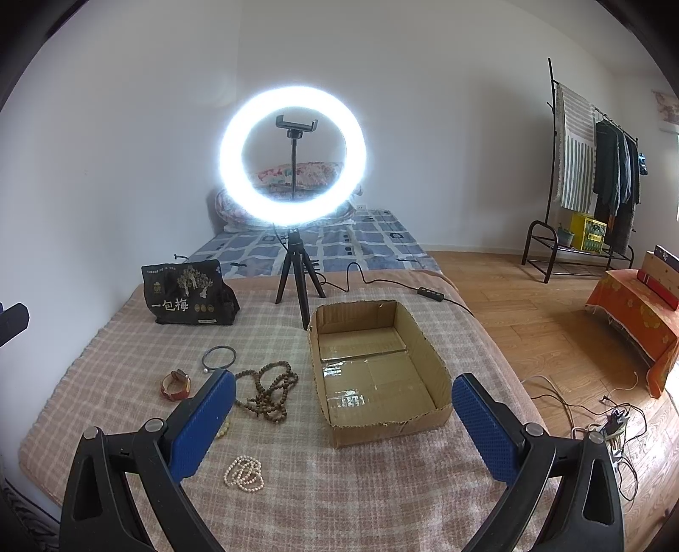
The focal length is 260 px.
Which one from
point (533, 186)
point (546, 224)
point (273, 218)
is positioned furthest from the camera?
point (533, 186)

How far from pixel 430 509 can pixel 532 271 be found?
1.964m

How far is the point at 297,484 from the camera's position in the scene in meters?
0.250

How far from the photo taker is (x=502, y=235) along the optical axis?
1.804 m

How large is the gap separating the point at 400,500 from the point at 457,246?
6.350ft

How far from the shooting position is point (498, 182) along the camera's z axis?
5.226 ft

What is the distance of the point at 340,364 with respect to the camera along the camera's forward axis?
1.401 ft

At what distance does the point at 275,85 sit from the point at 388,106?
765 millimetres

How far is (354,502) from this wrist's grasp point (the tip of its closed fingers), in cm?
22.4

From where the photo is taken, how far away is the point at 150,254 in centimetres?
74.5

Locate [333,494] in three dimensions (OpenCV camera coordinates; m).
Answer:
(-0.009, 0.231, 0.239)

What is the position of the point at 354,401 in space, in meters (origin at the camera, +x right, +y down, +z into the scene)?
(0.020, 0.155, 0.361)

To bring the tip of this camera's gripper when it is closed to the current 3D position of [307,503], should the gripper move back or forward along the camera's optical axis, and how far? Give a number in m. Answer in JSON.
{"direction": "forward", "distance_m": 0.099}

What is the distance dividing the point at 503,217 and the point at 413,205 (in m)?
0.784

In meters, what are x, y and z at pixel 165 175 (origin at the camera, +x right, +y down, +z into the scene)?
(-0.686, -0.466, 0.767)

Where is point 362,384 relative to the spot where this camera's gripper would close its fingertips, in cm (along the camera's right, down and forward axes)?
(3.1, 10.1, 26.0)

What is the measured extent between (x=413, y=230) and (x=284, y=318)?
149.8cm

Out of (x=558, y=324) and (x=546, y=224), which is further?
(x=546, y=224)

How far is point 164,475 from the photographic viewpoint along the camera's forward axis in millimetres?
42

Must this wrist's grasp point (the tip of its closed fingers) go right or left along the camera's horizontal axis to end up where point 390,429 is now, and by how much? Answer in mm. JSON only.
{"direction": "right", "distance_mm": 56}

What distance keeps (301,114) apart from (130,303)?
27.97 inches

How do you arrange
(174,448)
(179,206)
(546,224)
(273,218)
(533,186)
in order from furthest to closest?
(533,186) > (546,224) > (179,206) > (273,218) > (174,448)

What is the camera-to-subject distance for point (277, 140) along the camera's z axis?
57.32 inches

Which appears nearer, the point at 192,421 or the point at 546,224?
the point at 192,421

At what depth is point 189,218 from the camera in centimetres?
100.6

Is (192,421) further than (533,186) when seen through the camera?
No

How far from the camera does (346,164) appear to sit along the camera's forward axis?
43.3cm
